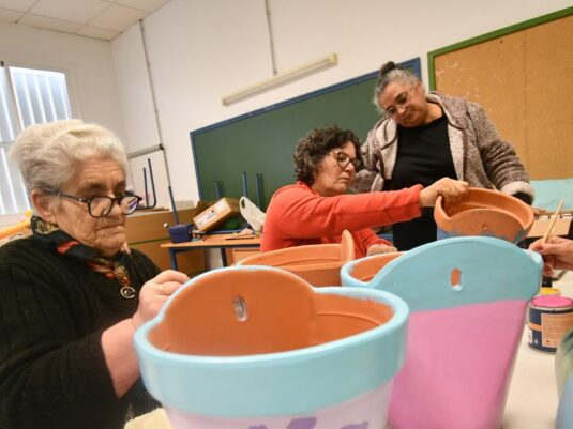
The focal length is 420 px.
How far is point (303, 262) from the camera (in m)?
0.751
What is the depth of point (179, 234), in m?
4.098
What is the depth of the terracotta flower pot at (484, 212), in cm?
70.0
